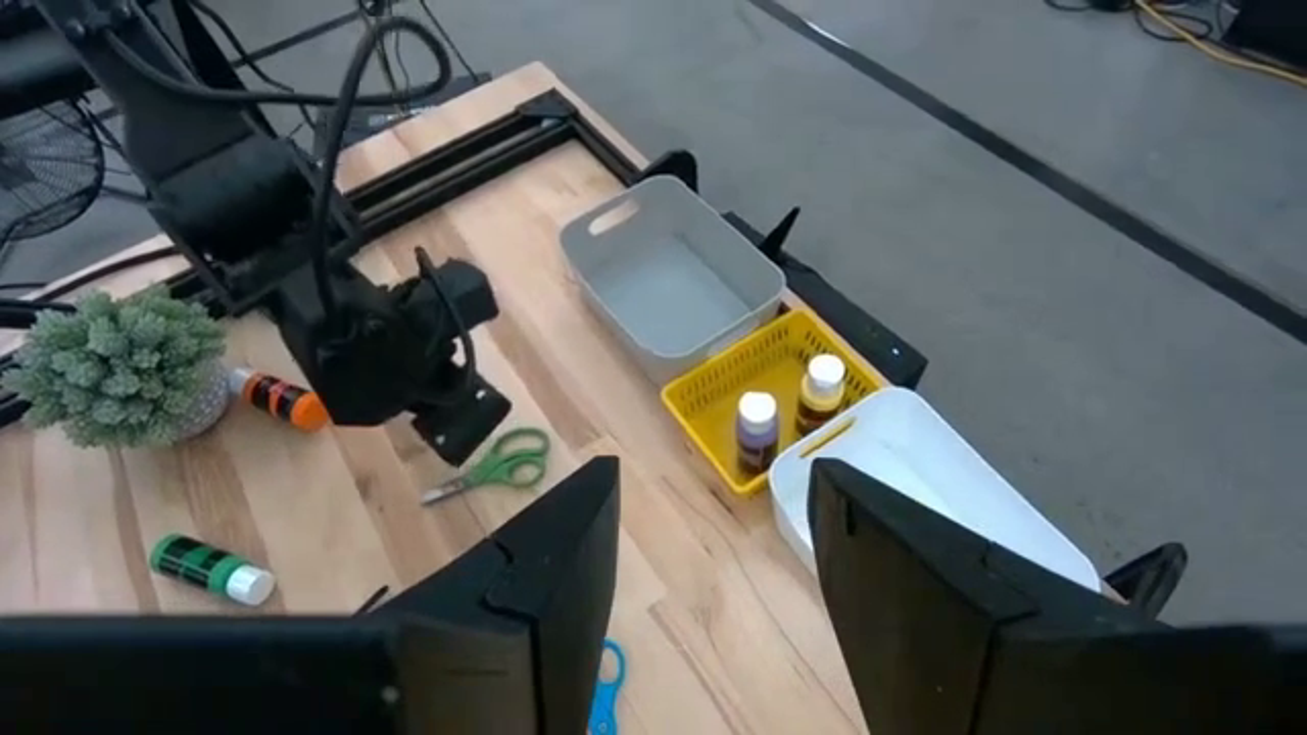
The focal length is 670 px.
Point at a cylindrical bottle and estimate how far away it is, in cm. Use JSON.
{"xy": [188, 560], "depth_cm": 53.1}
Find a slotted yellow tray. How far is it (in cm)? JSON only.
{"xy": [760, 364], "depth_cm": 60.3}
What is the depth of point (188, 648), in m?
0.035
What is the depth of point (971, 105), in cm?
212.3
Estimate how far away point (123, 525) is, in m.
0.588
